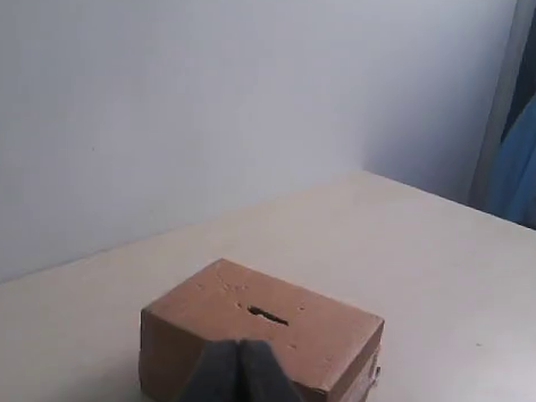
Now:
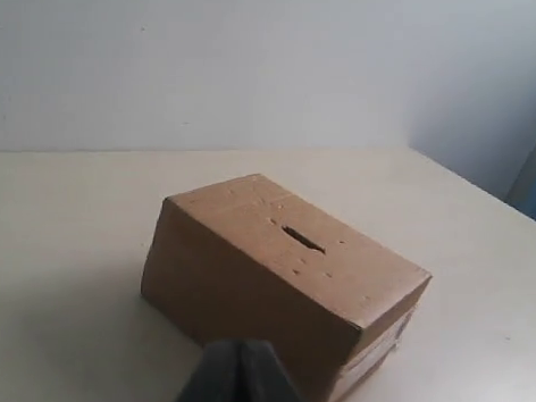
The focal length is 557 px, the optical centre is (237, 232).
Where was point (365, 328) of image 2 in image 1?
[329, 391]
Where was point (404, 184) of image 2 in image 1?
[364, 211]
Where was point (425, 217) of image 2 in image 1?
[387, 241]
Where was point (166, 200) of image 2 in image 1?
[143, 311]
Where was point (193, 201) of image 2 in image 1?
[167, 305]
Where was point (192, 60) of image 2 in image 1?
[144, 158]
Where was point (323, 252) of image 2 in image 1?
[286, 324]
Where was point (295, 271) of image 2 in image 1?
hidden
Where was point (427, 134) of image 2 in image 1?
[378, 154]
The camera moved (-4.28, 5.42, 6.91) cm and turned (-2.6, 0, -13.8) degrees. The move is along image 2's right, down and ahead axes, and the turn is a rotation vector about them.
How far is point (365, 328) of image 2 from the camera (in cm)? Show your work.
Match in image 1: (329, 391)
Lens distortion: small
With the camera's turn undone = (329, 391) rotated by (2.6, 0, 13.8) degrees = (291, 381)
Parallax in x = 291 − 365 = -74 px
Pixels from centre = 291 − 237 = 54 px
Depth = (focal length × move right − pixels from centre × move ahead) / parallax = (557 × (-4.28) − 54 × 6.91) / (-74) = (-2383.96 − 373.14) / (-74) = -2757.1 / (-74) = 37.3 cm
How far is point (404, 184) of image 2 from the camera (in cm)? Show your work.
Match in image 1: (364, 211)
Lens distortion: small
With the camera's turn undone = (364, 211) rotated by (2.6, 0, 13.8) degrees = (369, 217)
Parallax in x = 369 − 404 = -35 px
Pixels from centre = 369 − 237 = 132 px
Depth = (focal length × move right − pixels from centre × move ahead) / parallax = (557 × (-4.28) − 132 × 6.91) / (-35) = (-2383.96 − 912.12) / (-35) = -3296.08 / (-35) = 94.2 cm
